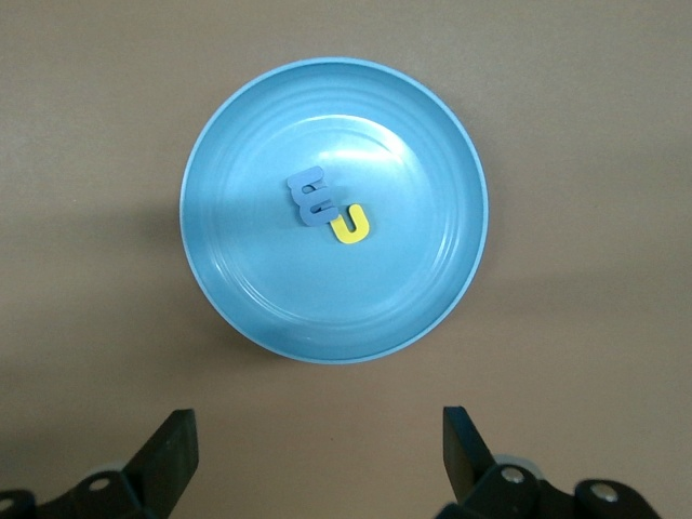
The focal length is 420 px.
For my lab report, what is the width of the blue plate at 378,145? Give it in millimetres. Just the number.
195
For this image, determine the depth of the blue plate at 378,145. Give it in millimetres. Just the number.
276
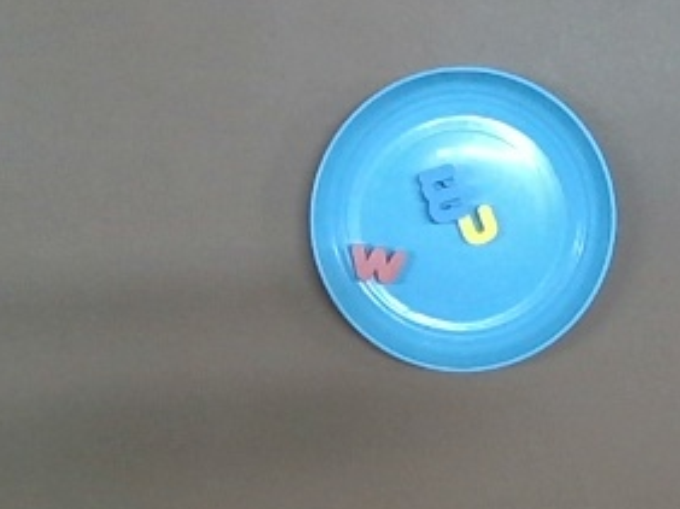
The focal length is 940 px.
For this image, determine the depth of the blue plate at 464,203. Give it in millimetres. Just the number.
619
